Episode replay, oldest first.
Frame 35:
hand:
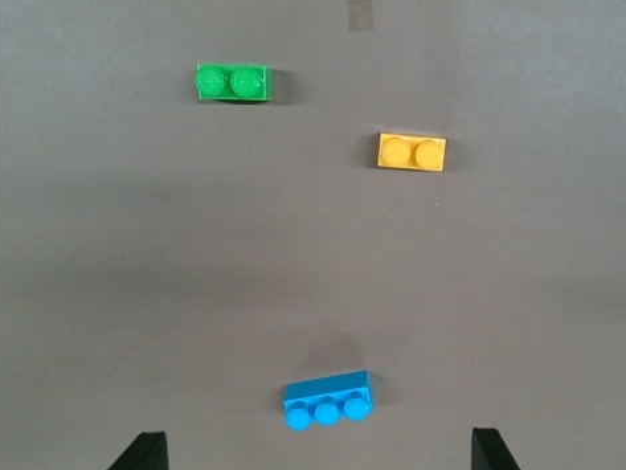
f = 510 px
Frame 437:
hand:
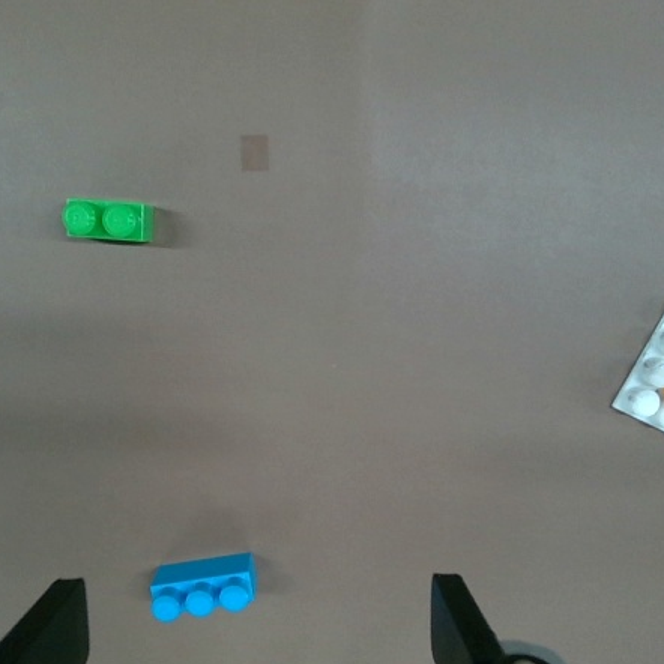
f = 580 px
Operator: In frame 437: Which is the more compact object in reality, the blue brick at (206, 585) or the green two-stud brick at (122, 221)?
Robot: green two-stud brick
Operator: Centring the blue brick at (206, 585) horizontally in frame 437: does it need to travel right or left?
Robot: right
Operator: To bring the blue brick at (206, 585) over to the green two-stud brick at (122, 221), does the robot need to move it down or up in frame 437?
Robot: up
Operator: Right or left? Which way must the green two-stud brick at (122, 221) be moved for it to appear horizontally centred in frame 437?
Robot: right
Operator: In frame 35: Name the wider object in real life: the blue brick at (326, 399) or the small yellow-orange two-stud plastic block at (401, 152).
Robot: blue brick
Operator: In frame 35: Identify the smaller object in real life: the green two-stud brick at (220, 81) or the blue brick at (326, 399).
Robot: green two-stud brick
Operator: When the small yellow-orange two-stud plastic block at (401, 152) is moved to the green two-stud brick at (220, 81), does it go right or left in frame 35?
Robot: left
